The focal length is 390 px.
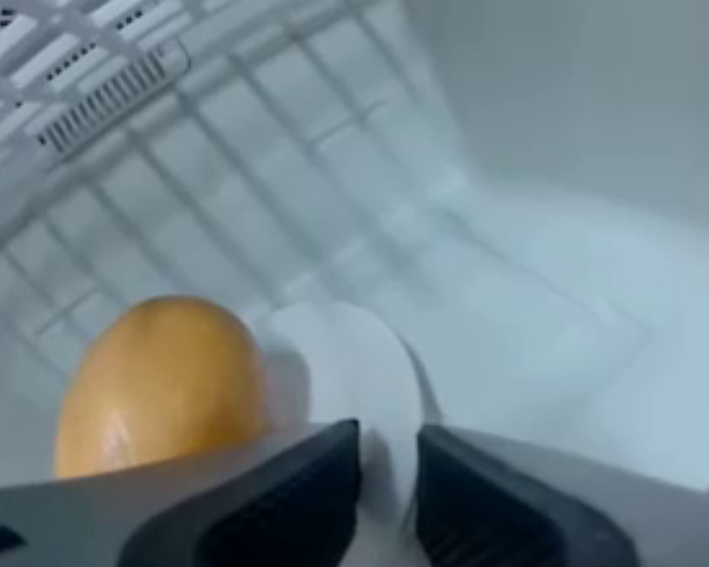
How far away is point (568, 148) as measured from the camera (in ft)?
0.483

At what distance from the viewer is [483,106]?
184 millimetres

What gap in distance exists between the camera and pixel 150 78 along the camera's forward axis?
0.580ft

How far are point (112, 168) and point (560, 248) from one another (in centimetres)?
23.0

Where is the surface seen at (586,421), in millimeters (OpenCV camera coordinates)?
(65, 41, 99)

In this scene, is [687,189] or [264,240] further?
[264,240]

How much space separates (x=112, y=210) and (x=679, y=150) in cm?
26.3

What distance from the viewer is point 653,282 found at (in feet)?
0.371

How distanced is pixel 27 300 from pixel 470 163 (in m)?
0.286

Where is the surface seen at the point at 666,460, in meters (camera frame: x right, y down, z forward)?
(0.076, 0.047, 0.078)

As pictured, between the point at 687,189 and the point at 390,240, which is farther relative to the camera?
the point at 390,240

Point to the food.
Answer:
(161, 382)

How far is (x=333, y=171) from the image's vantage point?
0.717 ft

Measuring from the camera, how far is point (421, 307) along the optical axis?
0.601ft

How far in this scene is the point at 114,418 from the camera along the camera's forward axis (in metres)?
0.103

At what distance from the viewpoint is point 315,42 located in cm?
18.9

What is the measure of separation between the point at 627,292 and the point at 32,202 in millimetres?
289

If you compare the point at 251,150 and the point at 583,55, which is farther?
the point at 251,150
